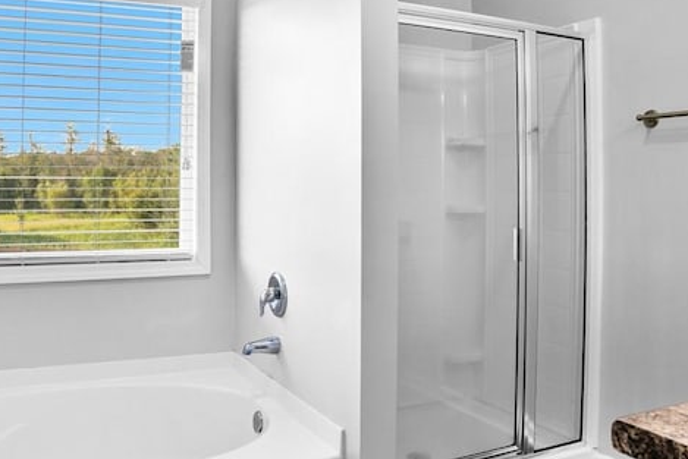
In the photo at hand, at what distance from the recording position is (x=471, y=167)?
7.98 feet

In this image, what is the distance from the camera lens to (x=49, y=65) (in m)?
2.52

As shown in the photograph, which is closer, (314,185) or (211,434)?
(314,185)

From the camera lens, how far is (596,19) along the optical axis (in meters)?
2.61

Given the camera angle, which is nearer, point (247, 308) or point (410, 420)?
point (410, 420)

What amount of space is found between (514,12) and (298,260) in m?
1.63

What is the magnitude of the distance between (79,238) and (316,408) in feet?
4.01

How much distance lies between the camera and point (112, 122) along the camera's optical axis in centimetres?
263

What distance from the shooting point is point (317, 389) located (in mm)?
2084

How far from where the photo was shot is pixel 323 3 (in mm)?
1997

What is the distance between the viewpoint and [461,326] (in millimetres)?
2452

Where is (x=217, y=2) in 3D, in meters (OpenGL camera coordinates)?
(-0.53, 0.96, -2.76)

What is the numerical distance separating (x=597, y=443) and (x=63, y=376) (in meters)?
2.08

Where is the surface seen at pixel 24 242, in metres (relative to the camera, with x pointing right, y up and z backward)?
(-1.24, -0.05, -2.53)

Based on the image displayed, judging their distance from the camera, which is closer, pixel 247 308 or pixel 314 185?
pixel 314 185

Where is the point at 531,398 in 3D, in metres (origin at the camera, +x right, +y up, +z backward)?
(0.70, -0.63, -2.60)

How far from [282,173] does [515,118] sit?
2.95 ft

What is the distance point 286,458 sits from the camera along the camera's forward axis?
1.89m

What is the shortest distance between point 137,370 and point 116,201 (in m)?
0.69

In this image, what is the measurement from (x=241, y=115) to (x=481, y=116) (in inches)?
38.3

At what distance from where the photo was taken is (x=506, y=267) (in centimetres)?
253
